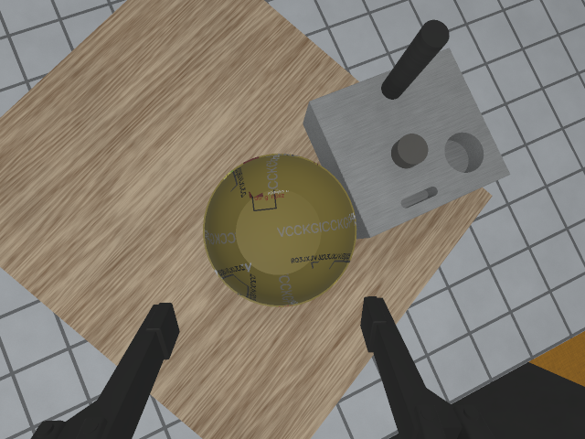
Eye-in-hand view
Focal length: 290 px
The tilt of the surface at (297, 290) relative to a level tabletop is 67°.
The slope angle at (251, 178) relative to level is 64°.
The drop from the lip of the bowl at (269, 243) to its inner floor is 4.7 centimeters.
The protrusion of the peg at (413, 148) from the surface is 1.3 centimeters.
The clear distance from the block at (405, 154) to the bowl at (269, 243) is 0.5 centimeters.
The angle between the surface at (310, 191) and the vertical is 36°.
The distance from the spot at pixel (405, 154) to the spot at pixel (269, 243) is 13.9 centimeters.
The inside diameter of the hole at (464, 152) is 3.6 centimeters.
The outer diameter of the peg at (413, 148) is 2.5 centimeters.
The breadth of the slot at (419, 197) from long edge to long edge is 0.8 centimeters.
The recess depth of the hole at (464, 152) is 1.9 centimeters.
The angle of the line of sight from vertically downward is 7°.
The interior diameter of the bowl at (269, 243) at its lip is 11.7 centimeters.
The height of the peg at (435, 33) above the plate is 6.6 centimeters.
